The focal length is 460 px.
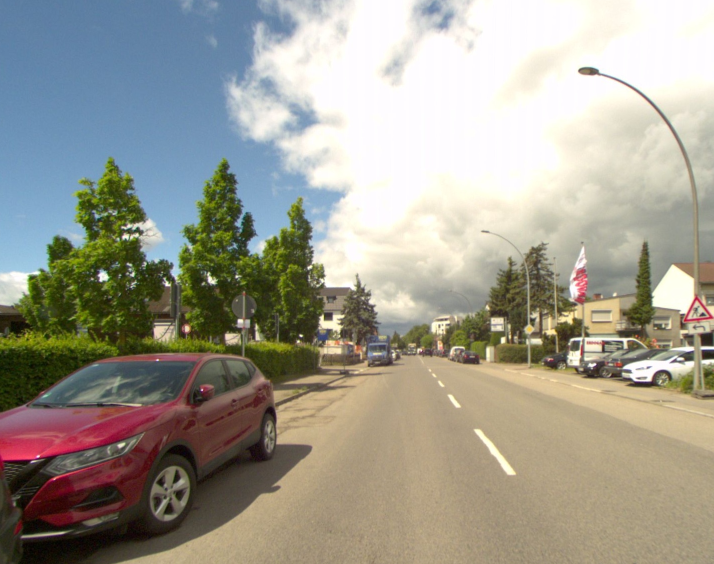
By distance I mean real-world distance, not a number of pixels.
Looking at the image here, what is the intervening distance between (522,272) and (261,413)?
4427 cm

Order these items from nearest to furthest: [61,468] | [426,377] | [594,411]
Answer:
1. [61,468]
2. [594,411]
3. [426,377]

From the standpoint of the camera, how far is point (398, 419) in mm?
10569

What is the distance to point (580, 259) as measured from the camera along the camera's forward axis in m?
27.7

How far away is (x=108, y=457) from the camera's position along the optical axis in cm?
362

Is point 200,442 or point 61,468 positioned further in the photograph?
point 200,442

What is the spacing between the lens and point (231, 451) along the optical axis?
17.4 feet

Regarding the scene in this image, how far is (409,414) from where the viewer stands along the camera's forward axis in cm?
1134

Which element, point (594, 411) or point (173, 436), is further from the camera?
point (594, 411)

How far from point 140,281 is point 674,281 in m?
63.6

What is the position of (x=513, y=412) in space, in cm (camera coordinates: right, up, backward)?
(397, -326, -1080)

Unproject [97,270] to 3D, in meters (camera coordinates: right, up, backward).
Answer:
(-6.20, 0.17, -12.07)

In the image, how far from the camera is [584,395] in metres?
14.3

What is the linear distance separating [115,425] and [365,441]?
15.8 feet

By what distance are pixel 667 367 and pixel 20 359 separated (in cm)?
1809

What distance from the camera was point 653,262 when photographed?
137ft

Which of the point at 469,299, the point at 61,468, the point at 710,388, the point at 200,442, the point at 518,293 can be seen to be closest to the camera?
the point at 61,468

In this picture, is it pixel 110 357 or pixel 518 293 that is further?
pixel 518 293

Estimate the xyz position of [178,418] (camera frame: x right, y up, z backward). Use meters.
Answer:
(-1.74, -1.36, -4.59)

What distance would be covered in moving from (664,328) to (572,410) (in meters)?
44.6

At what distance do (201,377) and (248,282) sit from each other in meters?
12.4

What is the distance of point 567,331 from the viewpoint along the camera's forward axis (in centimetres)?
3124

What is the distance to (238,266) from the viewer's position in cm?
1734
